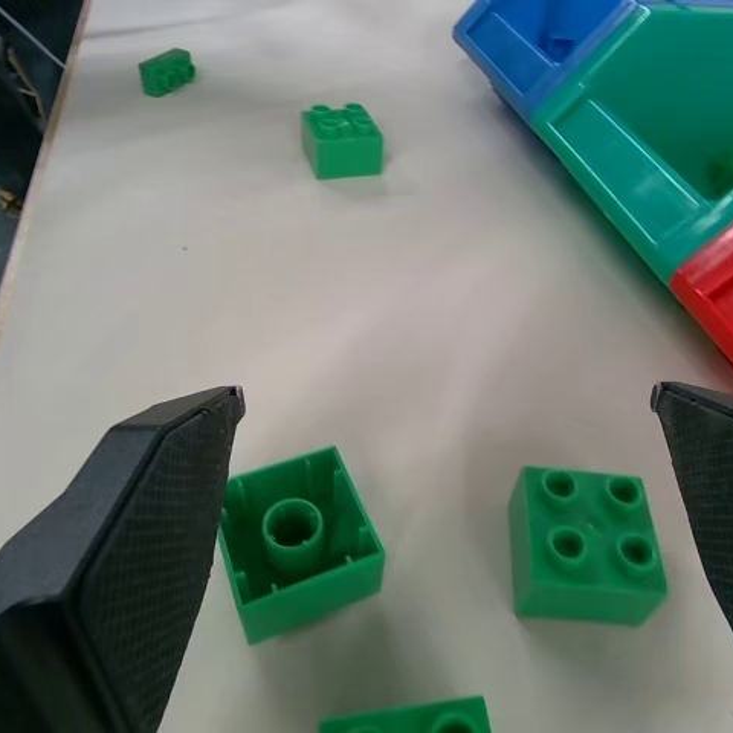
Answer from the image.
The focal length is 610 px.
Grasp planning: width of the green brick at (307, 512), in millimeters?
approximately 30 mm

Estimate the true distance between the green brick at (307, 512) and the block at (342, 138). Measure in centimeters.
approximately 19.0 cm

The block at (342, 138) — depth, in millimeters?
approximately 268 mm

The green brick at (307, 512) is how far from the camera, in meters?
approximately 0.131 m

